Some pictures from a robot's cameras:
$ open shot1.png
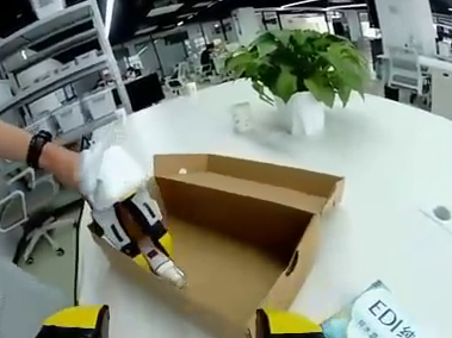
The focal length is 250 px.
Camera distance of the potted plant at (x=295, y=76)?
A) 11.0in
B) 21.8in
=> B
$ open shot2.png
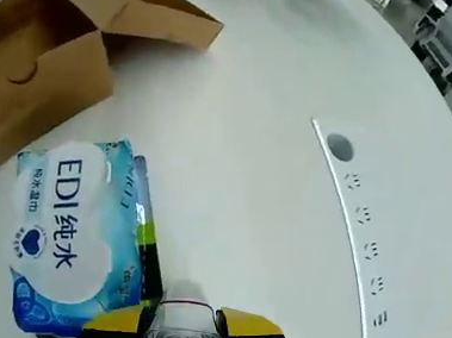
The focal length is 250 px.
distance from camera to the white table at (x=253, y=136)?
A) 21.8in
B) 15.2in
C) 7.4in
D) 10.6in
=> D
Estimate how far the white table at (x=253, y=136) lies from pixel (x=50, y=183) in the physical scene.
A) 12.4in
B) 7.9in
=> B
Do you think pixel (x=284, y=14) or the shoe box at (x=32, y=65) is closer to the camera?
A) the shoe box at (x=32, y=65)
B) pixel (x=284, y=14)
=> A
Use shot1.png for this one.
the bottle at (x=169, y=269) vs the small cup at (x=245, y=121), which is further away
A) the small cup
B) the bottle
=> A
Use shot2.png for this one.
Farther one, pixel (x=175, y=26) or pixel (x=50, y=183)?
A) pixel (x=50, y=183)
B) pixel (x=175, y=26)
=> B
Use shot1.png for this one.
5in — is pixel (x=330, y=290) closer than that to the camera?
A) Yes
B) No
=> B
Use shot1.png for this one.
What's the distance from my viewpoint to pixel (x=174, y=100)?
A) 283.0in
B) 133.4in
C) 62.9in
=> C
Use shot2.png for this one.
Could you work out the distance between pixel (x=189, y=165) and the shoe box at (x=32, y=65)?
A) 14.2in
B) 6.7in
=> B
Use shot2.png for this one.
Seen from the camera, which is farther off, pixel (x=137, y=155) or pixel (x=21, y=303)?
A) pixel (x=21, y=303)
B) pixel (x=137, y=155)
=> B
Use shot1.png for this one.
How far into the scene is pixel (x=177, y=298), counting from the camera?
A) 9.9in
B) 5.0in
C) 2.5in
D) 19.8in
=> A
